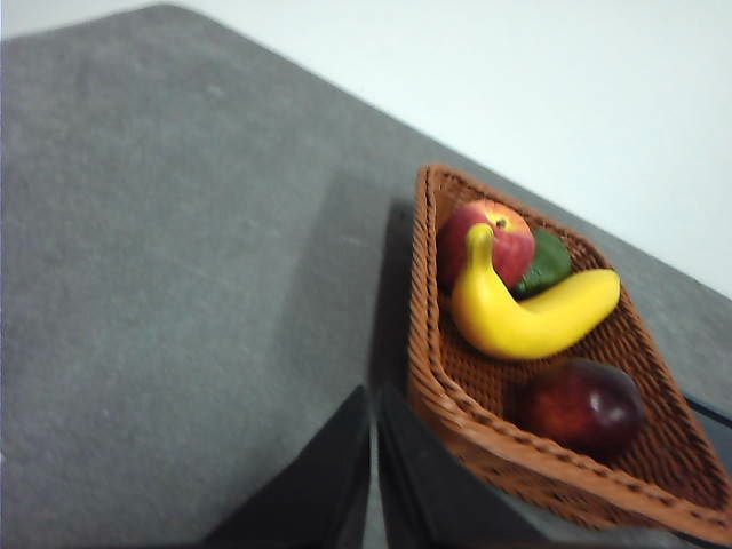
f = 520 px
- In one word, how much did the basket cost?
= Unknown
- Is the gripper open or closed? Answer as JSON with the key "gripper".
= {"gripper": "closed"}
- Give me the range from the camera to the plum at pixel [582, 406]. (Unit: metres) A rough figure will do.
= 0.28
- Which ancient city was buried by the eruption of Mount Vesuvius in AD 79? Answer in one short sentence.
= Pompeii was buried by the eruption.
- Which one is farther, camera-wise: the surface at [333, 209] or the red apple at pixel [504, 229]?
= surface at [333, 209]
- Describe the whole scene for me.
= A brown woven basket sits on a dark grey surface, holding a yellow banana and several other pieces of fruit or fruit-like items in red and green. The dark tips of a gripper reach in from the bottom edge, and the background at the top right is plain and pale.
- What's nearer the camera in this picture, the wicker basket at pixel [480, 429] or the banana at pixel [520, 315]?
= wicker basket
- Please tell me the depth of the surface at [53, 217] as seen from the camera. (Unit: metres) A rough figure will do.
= 0.28
